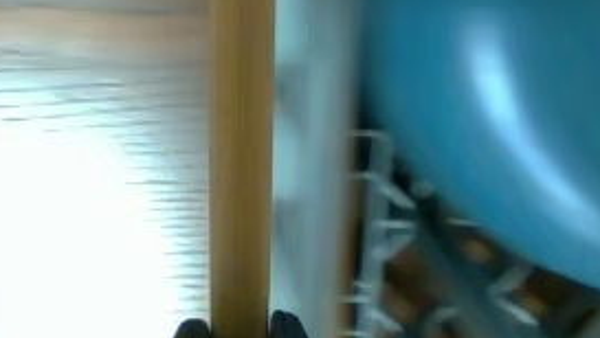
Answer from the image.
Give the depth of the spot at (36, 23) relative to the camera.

8.9 inches

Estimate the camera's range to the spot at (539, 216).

7.0 inches

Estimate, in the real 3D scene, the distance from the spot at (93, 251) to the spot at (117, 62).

3.0 inches

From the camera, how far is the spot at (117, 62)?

9.4 inches

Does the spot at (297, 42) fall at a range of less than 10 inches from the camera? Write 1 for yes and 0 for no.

1

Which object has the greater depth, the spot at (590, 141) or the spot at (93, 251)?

the spot at (93, 251)

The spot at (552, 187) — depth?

6.7 inches

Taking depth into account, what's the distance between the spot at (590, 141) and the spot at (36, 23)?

6.7 inches

